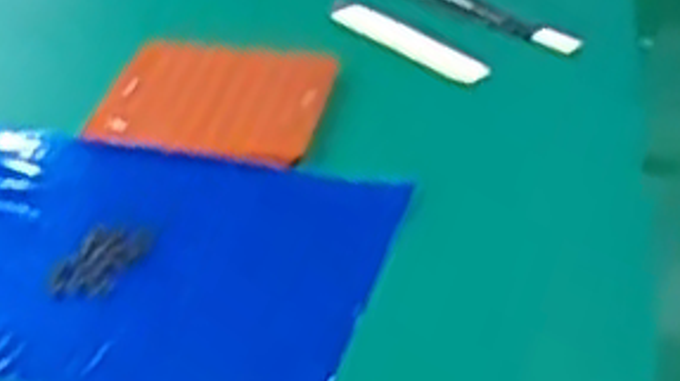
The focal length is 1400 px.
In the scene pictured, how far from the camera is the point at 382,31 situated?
653 millimetres

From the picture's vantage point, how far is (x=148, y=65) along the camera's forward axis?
0.605 meters

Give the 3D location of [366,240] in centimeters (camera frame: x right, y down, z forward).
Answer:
(1.0, 1.8, 51.2)

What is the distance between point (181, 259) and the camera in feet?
1.631

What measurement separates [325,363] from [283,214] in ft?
0.241

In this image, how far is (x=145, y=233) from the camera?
50.8 cm

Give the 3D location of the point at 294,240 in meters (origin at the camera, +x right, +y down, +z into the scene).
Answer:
(-0.016, 0.018, 0.508)

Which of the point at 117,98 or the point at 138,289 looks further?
the point at 117,98

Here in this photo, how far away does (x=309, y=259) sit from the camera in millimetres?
502

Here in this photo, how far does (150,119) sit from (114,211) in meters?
0.061

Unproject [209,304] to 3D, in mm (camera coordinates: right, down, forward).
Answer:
(-44, 38, 479)

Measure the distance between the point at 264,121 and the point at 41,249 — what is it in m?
0.104

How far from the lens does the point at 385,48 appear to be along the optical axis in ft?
2.089

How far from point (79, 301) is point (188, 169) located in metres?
0.082

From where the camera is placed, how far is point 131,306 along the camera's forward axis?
0.481 m

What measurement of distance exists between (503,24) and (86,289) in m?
0.261

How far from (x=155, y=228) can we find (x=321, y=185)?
69 mm

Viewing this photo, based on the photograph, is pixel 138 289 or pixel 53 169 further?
pixel 53 169

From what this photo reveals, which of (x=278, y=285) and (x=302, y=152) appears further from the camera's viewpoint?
(x=302, y=152)

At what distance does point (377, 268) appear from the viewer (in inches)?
19.86

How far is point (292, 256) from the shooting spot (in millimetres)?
502
